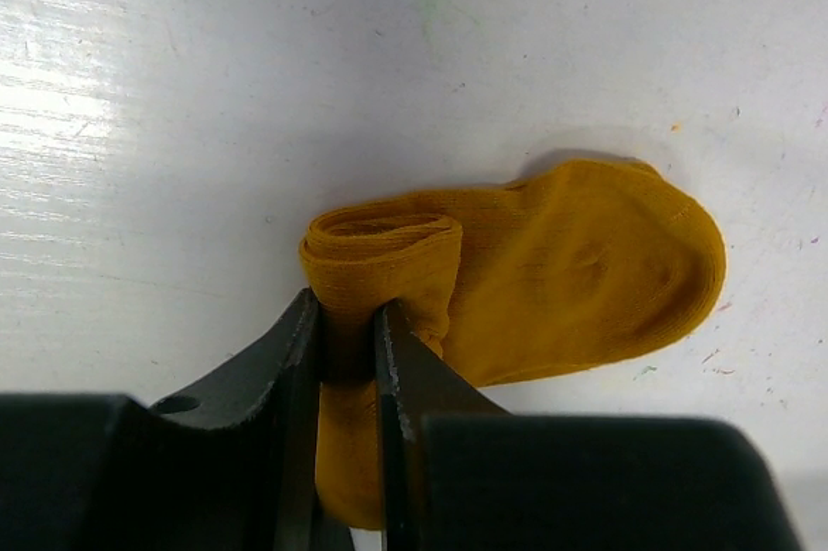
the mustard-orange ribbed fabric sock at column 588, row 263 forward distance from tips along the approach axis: 3.1 cm
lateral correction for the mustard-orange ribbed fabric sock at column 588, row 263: right
